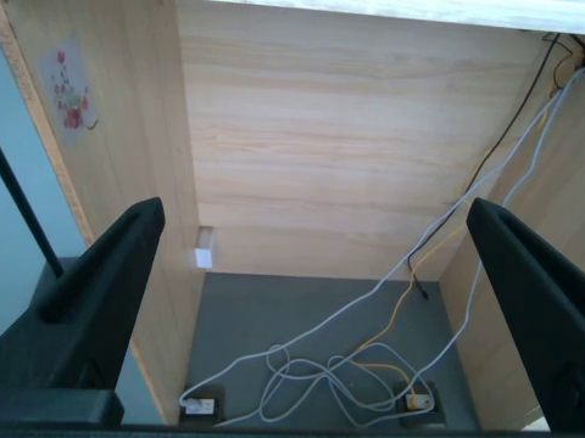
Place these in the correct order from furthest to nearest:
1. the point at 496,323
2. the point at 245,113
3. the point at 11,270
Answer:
the point at 11,270 > the point at 496,323 > the point at 245,113

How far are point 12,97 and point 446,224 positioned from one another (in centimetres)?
135.1

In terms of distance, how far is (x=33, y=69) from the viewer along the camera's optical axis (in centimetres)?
32.0

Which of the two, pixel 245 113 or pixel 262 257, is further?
pixel 262 257

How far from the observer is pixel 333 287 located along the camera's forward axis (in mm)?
1247

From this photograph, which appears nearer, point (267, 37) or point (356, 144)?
point (267, 37)

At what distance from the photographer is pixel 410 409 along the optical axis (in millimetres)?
1040

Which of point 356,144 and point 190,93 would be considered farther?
point 356,144

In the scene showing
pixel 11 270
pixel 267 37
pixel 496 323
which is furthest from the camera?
pixel 11 270

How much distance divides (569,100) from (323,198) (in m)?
0.546

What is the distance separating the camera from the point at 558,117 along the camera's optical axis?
2.731 ft

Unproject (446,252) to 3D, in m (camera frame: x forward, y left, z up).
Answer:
(1.193, -0.442, -0.099)

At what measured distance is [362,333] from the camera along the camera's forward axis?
1155 mm

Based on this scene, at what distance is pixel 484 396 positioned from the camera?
1.025 meters

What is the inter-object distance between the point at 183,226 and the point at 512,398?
82.2cm

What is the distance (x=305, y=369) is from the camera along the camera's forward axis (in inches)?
42.45

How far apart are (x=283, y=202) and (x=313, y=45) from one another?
15.63 inches

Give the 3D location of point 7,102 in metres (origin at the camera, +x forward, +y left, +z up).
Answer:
(1.307, 0.893, 0.365)

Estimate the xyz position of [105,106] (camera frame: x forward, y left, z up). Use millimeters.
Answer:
(456, 205, 123)

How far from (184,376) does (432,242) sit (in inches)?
29.51

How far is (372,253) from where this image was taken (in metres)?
1.198

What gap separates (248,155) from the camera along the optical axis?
3.124ft

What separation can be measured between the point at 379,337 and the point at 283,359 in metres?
0.278
